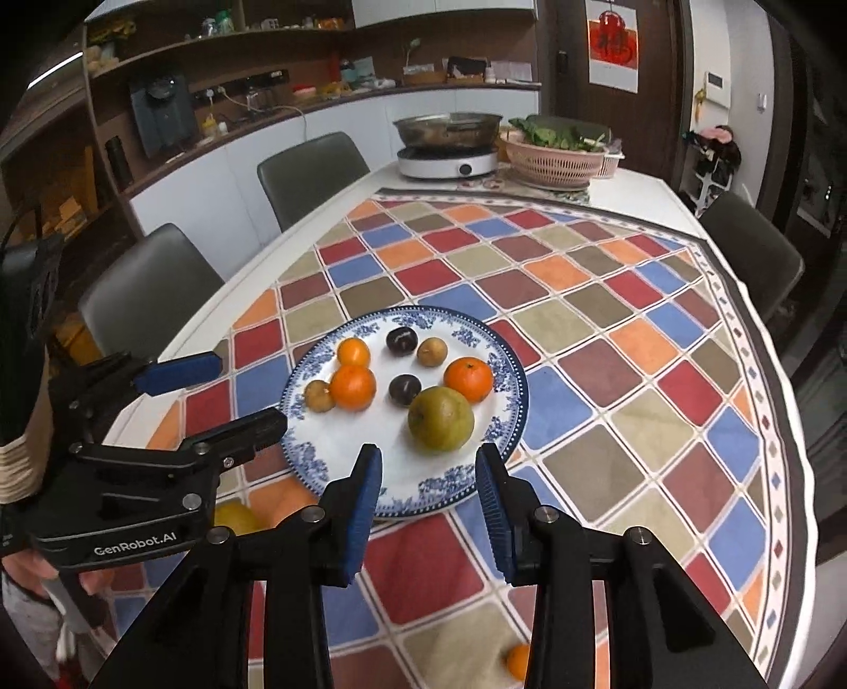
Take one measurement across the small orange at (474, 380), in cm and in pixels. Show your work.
Physical span ≈ 3.9 cm
Edge pixels: (450, 364), (490, 391)
Span in the image = √((490 − 450)² + (391 − 364)²) = 48 px
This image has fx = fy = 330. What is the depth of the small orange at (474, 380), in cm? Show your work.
Distance from the camera = focal length × physical span ÷ span in the image = 330 × 3.9 ÷ 48 = 26.8 cm
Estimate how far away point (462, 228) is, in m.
0.494
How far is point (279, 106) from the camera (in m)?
0.994
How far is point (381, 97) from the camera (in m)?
1.397
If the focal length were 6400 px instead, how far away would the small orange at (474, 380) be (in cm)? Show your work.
Distance from the camera = focal length × physical span ÷ span in the image = 6400 × 3.9 ÷ 48 = 520.0 cm
